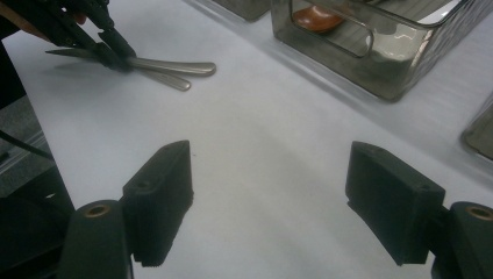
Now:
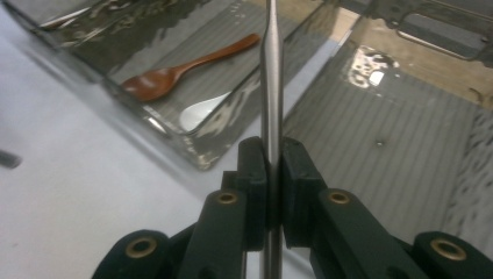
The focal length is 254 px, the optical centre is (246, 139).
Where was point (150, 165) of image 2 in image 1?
[323, 94]
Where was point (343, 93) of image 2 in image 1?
out of view
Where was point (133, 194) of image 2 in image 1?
[308, 120]
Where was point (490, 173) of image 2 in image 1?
out of view
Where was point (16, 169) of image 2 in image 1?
[188, 91]
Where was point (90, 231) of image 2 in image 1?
[266, 150]
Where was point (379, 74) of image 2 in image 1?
out of view
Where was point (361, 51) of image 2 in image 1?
out of view
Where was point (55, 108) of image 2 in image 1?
[216, 43]
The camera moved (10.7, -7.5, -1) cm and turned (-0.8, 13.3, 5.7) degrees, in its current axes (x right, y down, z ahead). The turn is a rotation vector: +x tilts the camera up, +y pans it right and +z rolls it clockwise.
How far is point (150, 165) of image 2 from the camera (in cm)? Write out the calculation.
Match in image 1: (323, 94)
Lens distortion: small
Corrected for the turn = (323, 94) rotated by (0.8, -13.3, -5.7) degrees = (257, 88)
Parallax in x = 257 - 150 = 107 px
Pixels from centre = 257 - 246 = 11 px
Depth = (focal length * move right - pixels from centre * move ahead) / parallax = (254 * 10.7 - 11 * (-1)) / 107 = (2717.8 - (-11)) / 107 = 2728.8 / 107 = 25.5 cm
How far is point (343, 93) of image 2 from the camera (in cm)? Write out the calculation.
Match in image 1: out of view, so can't triangulate
Depth by eye ~ 28.9 cm
